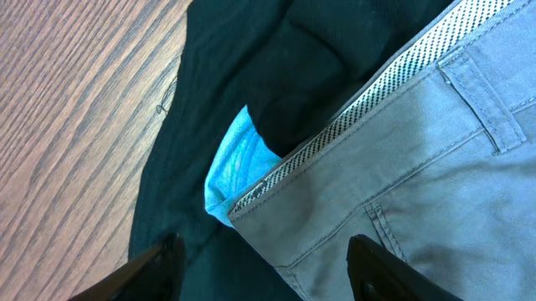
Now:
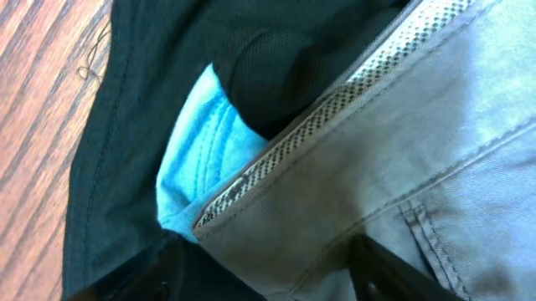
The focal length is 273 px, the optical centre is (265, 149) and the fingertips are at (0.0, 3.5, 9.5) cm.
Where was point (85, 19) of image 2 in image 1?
[158, 71]
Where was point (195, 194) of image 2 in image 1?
[230, 192]
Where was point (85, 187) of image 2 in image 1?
[152, 186]
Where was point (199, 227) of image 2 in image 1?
[232, 214]
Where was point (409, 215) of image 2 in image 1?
[371, 213]
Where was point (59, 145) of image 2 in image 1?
[132, 155]
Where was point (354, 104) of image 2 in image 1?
[334, 141]
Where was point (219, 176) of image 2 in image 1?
[246, 181]
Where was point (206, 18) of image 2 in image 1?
[244, 80]
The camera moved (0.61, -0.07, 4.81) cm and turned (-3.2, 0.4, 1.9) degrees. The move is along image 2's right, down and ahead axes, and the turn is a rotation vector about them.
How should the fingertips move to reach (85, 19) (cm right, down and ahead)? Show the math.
Match in image 1: (158, 71)
Lens distortion: small
Corrected for the turn = (158, 71) rotated by (3.2, -0.4, -1.9) degrees = (151, 58)
Shift in x = 151 - 85 = 66 px
Pixels from centre = 151 - 265 = -114 px
Depth = (focal length · move right - pixels from centre · move ahead) / shift = (273 · 0.61 - (-114) · 4.81) / 66 = (166.53 - (-548.34)) / 66 = 714.87 / 66 = 10.8 cm
Right of the camera = (x - centre x) · depth / focal length = (85 - 265) · 10.8 / 273 = -7.1 cm
Down from the camera = (y - centre y) · depth / focal length = (19 - 149) · 10.8 / 273 = -5.1 cm
From the fingertips = (right, down, depth) - fingertips = (-7.1, -5.1, 10.8) - (0.0, 3.5, 9.5) = (-7.1, -8.6, 1.3) cm
Would closing now pinch that exact spot? no
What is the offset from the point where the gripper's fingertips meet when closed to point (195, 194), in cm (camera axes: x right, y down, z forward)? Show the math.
Match in image 1: (230, 192)
Lens distortion: small
Corrected for the turn = (230, 192) rotated by (3.2, -0.4, -1.9) degrees = (230, 178)
Shift in x = 230 - 195 = 35 px
Pixels from centre = 230 - 265 = -35 px
Depth = (focal length · move right - pixels from centre · move ahead) / shift = (273 · 0.61 - (-35) · 4.81) / 35 = (166.53 - (-168.35)) / 35 = 334.88 / 35 = 9.6 cm
Right of the camera = (x - centre x) · depth / focal length = (195 - 265) · 9.6 / 273 = -2.5 cm
Down from the camera = (y - centre y) · depth / focal length = (194 - 149) · 9.6 / 273 = 1.6 cm
From the fingertips = (right, down, depth) - fingertips = (-2.5, 1.6, 9.6) - (0.0, 3.5, 9.5) = (-2.5, -1.9, 0.1) cm
Would closing now pinch that exact spot? maybe
